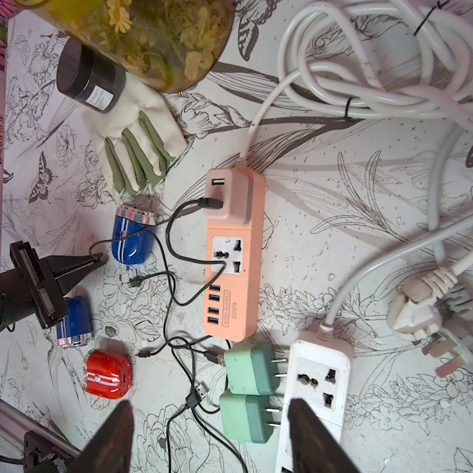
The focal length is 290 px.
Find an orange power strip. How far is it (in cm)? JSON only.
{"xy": [233, 276], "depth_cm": 28.5}
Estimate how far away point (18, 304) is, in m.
0.331
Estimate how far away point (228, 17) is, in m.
0.314
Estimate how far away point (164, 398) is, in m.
0.368
